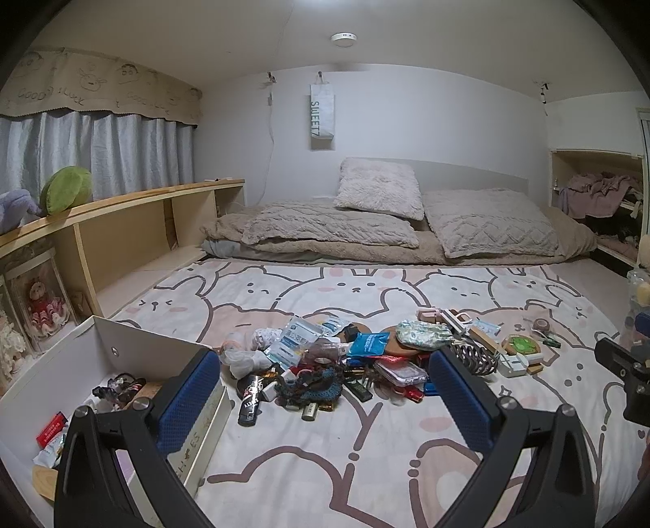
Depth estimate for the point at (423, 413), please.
Around 29.8cm
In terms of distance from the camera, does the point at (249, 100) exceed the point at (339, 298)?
Yep
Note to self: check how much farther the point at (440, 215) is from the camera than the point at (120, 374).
Around 66.1cm
